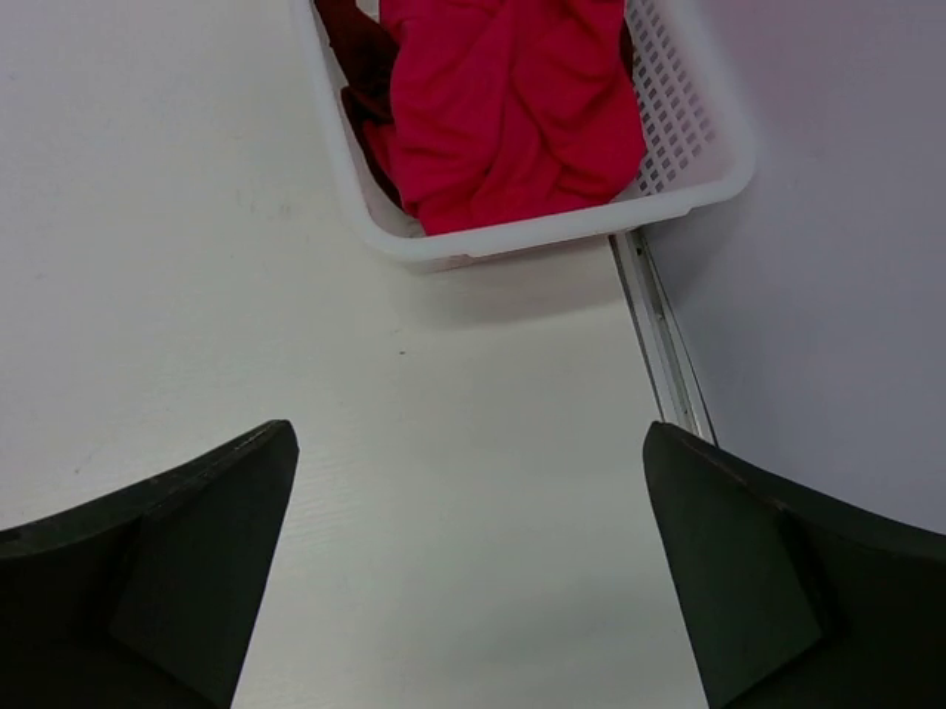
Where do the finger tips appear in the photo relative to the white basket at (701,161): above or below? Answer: Below.
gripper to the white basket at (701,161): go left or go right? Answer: Right.
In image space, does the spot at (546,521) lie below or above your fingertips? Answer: Below.
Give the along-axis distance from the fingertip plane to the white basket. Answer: Roughly 10.9 inches.
